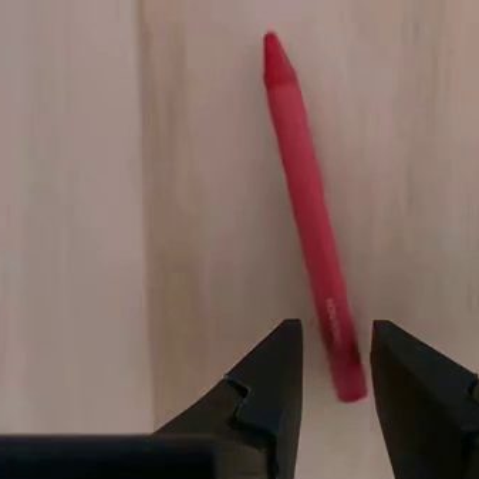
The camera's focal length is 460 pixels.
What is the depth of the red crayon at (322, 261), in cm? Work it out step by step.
True span ≈ 8.7 cm
Edge pixels: (270, 31), (355, 401)
Span in pixels = √((355 − 270)² + (401 − 31)²) = 380 px
Distance = focal length × true span / span in pixels = 460 × 8.7 / 380 = 10.5 cm
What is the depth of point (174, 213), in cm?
11.0
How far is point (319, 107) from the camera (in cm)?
10.7
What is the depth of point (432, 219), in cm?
10.8
